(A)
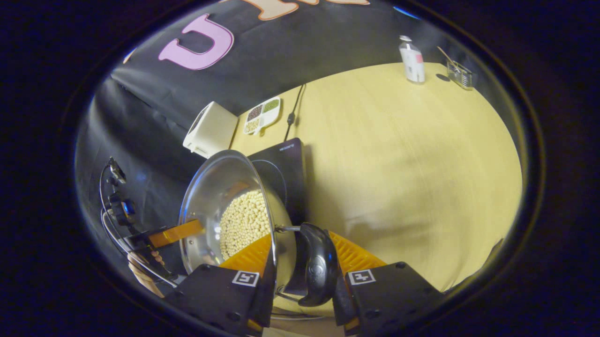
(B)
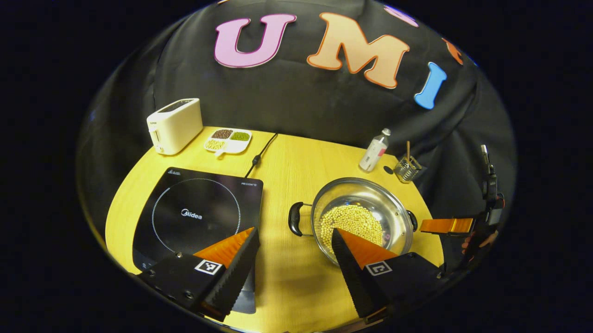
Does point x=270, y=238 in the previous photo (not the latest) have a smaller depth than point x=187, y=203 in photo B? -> yes
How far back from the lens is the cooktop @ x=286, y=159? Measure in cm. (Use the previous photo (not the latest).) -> 28.8 centimeters
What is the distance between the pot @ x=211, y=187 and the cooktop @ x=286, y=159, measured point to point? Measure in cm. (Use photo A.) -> 16.1 centimeters
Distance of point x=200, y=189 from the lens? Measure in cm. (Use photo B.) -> 26.2 centimeters
